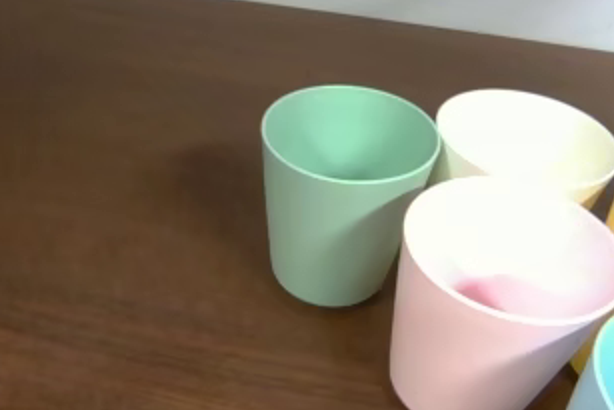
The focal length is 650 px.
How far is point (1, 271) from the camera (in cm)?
32.5
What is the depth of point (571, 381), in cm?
29.2
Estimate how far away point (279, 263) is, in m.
0.314
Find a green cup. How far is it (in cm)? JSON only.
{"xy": [349, 137], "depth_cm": 31.1}
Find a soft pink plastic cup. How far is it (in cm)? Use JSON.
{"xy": [515, 277], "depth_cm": 27.1}
